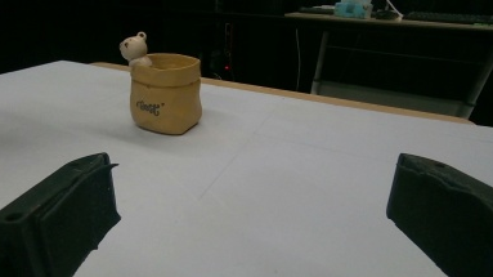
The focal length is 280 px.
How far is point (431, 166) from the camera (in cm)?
7.8
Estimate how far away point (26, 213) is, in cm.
5.6
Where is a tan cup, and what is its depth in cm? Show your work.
Pixel: (164, 99)
Endpoints: (130, 94), (198, 94)
Apparent span = 198 - 130 = 68 px
Actual span ≈ 7.7 cm
Distance = focal length · actual span / apparent span = 280 · 7.7 / 68 = 31.7 cm
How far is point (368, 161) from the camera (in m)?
0.287
